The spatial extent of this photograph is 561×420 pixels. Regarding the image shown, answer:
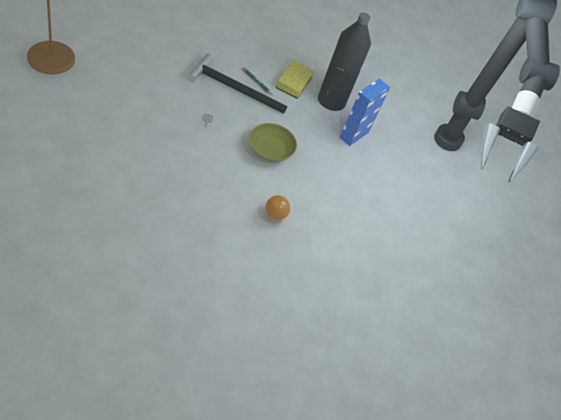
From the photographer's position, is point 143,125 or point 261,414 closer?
point 261,414

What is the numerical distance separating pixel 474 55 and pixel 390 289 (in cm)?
102.8

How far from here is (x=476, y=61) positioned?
2.344 m

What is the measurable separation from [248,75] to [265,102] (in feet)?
0.402

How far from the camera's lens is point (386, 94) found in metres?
1.898

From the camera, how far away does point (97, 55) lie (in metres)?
1.972

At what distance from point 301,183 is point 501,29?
3.660ft

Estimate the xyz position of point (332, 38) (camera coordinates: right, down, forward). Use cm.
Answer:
(16.7, -54.7, 224.6)

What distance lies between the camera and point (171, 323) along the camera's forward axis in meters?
1.543

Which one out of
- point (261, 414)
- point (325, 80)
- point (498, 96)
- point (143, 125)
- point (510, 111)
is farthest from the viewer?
point (498, 96)

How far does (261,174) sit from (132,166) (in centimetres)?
33.0

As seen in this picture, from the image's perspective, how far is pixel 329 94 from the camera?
79.12 inches

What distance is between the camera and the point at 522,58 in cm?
241.0

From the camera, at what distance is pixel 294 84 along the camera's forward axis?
2.034m

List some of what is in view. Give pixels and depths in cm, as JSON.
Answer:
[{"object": "marker", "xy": [257, 80], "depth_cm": 204.0}, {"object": "hammer", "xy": [232, 83], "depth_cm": 199.5}]

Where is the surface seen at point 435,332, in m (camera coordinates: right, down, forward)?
(0.369, 0.293, 1.679)

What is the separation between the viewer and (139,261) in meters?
1.617

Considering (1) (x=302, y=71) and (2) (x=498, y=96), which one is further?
(2) (x=498, y=96)
